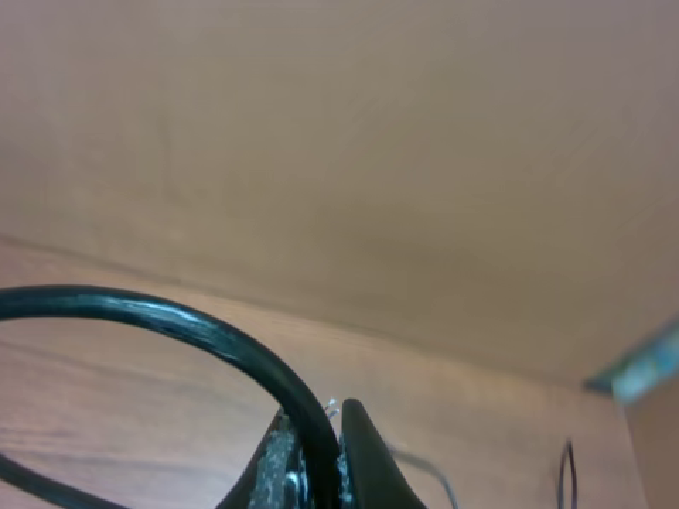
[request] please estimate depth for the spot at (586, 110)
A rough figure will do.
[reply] 427 mm.
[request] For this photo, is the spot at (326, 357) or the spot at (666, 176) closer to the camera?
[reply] The spot at (666, 176).
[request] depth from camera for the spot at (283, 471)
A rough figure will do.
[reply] 64 mm.
